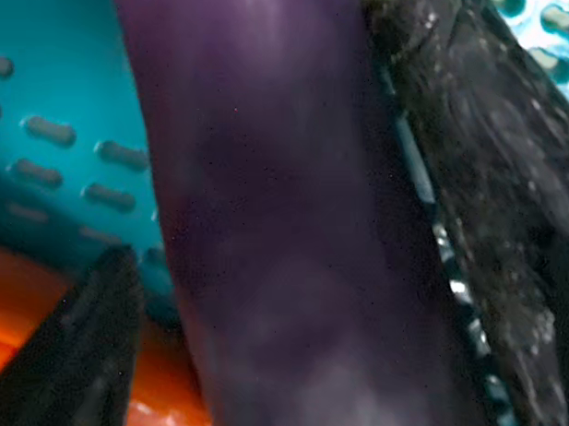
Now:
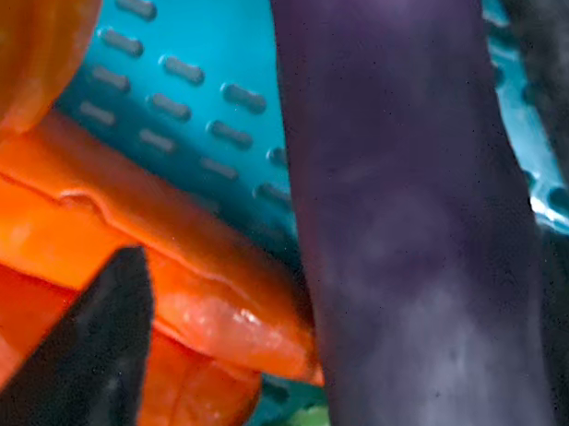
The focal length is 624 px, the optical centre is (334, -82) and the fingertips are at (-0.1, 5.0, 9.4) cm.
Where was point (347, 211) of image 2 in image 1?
[227, 289]
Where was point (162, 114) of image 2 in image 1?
[29, 182]
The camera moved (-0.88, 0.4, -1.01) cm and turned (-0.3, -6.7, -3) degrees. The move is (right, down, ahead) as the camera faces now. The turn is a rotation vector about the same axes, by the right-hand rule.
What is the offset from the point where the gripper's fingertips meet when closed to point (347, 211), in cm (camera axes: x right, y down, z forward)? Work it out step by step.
Match in image 1: (227, 289)
Lens distortion: small
Without the rotation = (227, 289) rotated by (0.3, 6.7, 3) degrees = (282, 275)
Parallax in x = 282 - 347 = -65 px
Pixels from centre = 282 - 334 = -52 px
Depth = (focal length · move right - pixels from centre · move ahead) / parallax = (624 · (-0.88) - (-52) · (-1.01)) / (-65) = (-549.12 - 52.52) / (-65) = -601.64 / (-65) = 9.3 cm
Right of the camera ≈ 0.2 cm
Down from the camera ≈ 4.1 cm
Offset = (right, down, depth) - fingertips = (0.2, 4.1, 9.3) - (-0.1, 5.0, 9.4) = (0.3, -0.9, -0.1) cm
Between the fingers? yes
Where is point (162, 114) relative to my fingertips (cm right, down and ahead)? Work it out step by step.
Match in image 1: (29, 182)
Lens distortion: small
Without the rotation = (29, 182) rotated by (0.3, 6.7, 3) degrees = (103, 152)
Parallax in x = 103 - 162 = -59 px
Pixels from centre = 103 - 334 = -231 px
Depth = (focal length · move right - pixels from centre · move ahead) / parallax = (624 · (-0.88) - (-231) · (-1.01)) / (-59) = (-549.12 - 233.31) / (-59) = -782.43 / (-59) = 13.3 cm
Right of the camera ≈ -3.7 cm
Down from the camera ≈ 3.9 cm
Offset = (right, down, depth) - fingertips = (-3.7, 3.9, 13.3) - (-0.1, 5.0, 9.4) = (-3.6, -1.1, 3.9) cm
Between the fingers? no
